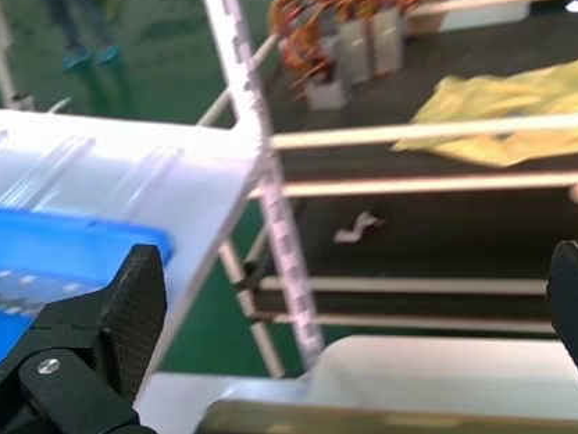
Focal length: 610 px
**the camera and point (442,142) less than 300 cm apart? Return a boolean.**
True

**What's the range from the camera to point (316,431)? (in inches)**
Maybe 26.1 in.

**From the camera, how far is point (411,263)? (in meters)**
I'd estimate 1.491 m.

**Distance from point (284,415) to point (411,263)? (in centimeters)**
It's about 86.8 cm.

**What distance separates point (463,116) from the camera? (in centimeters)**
Looks like 121.6 cm.

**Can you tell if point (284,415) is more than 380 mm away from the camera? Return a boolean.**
True

